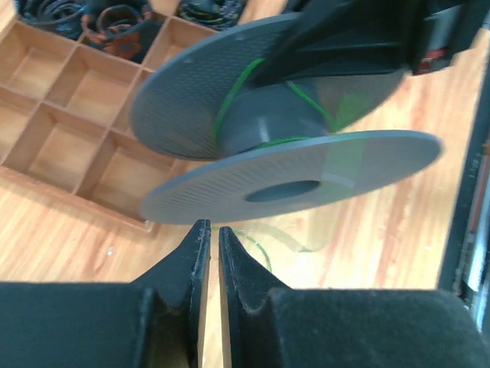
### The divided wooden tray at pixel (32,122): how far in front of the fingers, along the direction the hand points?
21.1 cm.

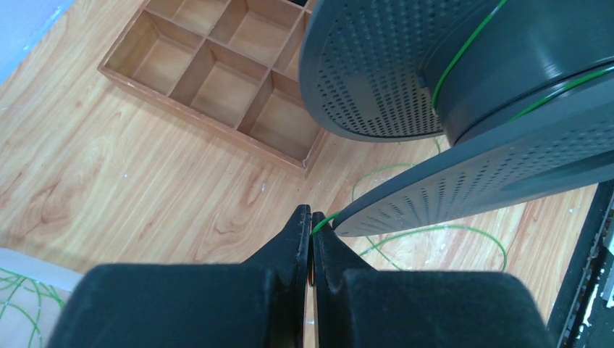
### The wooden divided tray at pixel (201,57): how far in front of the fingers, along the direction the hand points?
25.6 cm.

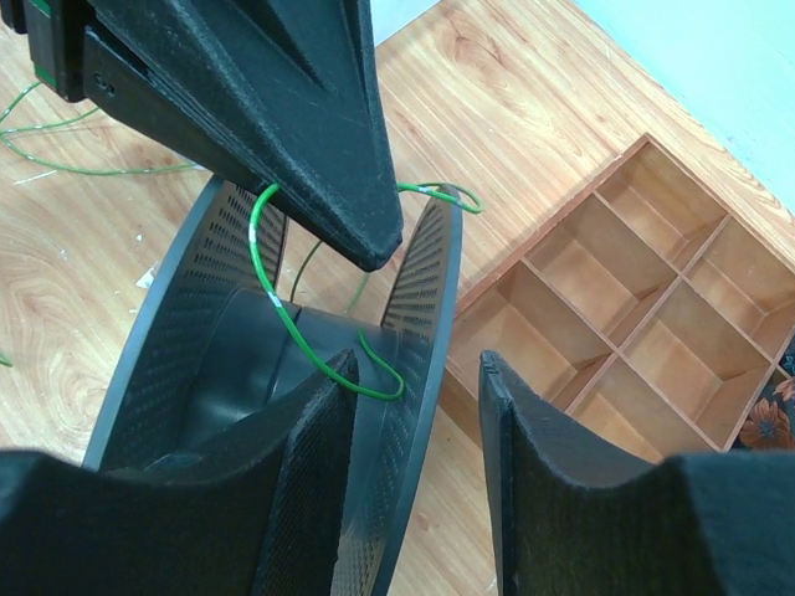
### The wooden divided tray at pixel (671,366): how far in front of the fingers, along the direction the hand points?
12.9 cm.

